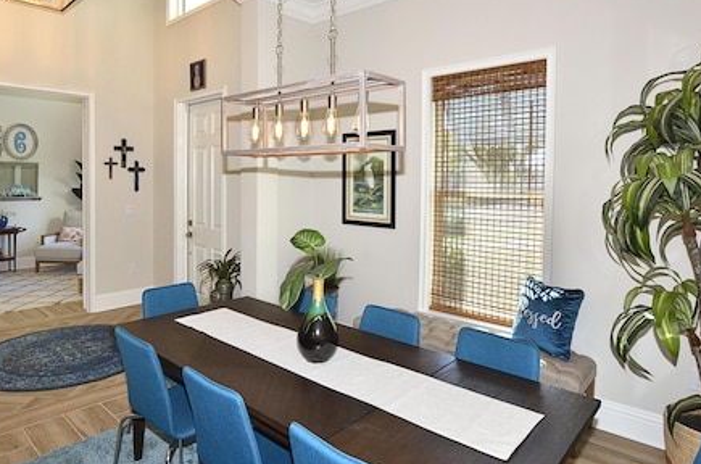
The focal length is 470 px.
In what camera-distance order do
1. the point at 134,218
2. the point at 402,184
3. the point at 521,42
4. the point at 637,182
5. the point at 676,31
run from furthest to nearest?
the point at 134,218, the point at 402,184, the point at 521,42, the point at 676,31, the point at 637,182

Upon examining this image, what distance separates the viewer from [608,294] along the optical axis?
112 inches

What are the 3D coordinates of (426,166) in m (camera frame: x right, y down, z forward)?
(0.56, -0.50, 3.52)

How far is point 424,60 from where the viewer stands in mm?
3430

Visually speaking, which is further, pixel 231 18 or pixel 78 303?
pixel 78 303

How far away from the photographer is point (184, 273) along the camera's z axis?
5068 millimetres

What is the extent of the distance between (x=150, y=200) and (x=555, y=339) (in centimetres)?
446

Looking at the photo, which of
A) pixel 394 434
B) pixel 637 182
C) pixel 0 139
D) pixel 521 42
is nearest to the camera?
pixel 394 434

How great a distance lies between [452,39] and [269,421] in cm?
281

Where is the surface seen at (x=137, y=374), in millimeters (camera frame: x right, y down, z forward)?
(-913, 601, 1998)

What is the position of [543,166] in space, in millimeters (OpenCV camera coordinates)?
(1205, -422, 2998)

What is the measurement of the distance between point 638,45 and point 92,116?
4.86m

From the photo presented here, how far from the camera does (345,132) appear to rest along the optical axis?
387cm

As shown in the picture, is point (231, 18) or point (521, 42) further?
point (231, 18)

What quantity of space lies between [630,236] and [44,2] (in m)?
4.27

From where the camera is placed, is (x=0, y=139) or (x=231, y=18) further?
(x=0, y=139)

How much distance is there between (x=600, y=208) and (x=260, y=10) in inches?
114

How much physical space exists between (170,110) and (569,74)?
3.97 metres

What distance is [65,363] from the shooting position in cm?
367

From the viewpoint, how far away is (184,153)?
493 cm

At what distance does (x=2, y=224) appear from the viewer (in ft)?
22.5

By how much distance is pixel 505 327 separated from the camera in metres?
3.26

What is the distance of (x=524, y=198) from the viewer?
10.2 feet
